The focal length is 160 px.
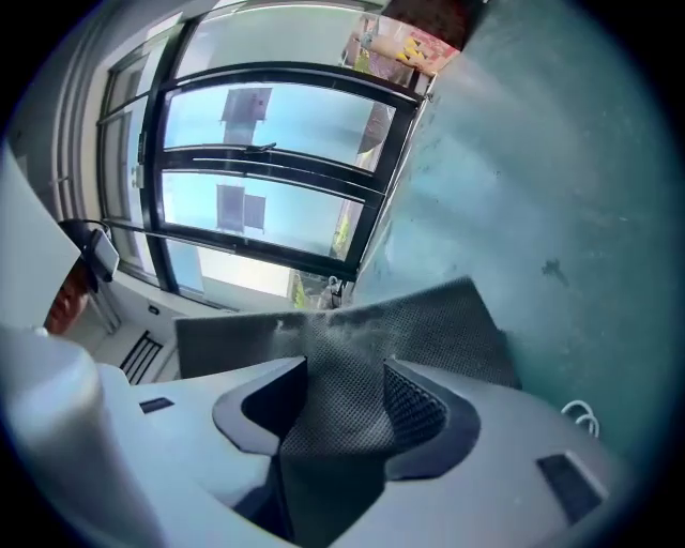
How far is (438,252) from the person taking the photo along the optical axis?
0.52 m

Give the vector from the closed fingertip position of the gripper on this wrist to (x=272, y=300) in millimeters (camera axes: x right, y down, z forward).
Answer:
(-877, 214, 1786)

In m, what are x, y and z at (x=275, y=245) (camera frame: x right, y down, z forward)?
(-0.661, -0.319, 1.479)

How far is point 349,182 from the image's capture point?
1.18 metres

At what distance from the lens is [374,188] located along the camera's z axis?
1206 millimetres

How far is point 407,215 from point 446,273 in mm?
481

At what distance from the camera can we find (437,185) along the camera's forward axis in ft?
1.89

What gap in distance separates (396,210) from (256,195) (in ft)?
3.85

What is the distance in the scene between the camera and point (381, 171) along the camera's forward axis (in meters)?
1.13

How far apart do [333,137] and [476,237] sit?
1259 millimetres

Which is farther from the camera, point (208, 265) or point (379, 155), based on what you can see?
point (208, 265)

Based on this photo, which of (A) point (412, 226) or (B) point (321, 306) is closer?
(A) point (412, 226)

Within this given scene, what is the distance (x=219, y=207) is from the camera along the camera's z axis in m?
1.25

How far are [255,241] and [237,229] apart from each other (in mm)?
227

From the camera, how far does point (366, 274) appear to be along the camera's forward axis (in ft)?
4.22

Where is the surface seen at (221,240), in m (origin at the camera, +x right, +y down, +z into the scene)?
(-1.265, -0.395, 1.409)

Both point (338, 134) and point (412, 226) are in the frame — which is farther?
point (338, 134)

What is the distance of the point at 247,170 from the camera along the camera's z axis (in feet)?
3.56

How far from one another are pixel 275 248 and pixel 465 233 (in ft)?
4.94

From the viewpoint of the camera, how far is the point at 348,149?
1.07 m

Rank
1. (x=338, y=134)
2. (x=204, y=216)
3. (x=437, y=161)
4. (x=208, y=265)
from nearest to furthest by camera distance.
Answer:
1. (x=437, y=161)
2. (x=338, y=134)
3. (x=204, y=216)
4. (x=208, y=265)

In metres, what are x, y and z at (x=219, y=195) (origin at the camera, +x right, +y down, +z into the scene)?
(-1.156, -0.777, 1.192)

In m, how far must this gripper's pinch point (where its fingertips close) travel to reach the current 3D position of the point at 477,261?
0.44

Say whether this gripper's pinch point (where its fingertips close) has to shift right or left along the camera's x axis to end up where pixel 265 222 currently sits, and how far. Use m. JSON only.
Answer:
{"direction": "left", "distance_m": 0.715}

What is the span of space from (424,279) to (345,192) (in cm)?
100.7

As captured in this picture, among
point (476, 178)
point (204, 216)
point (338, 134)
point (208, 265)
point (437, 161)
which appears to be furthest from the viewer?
point (208, 265)

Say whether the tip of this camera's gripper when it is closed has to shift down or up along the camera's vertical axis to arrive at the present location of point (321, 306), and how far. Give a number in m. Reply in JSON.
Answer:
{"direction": "down", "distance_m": 0.261}
